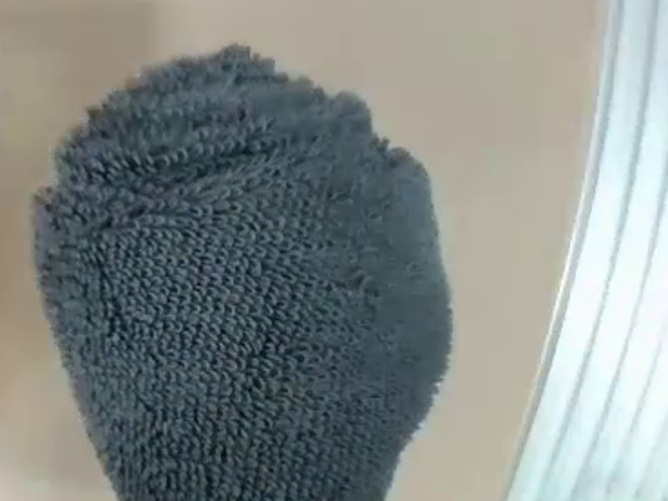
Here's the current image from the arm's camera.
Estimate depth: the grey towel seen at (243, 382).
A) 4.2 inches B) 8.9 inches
A)
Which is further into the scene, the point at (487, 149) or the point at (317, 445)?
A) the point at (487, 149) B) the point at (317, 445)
A)
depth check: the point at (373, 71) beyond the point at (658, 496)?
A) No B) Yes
A)
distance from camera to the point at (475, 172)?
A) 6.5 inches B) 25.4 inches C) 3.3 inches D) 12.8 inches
D)
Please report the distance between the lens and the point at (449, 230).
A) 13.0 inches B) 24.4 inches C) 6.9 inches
A)
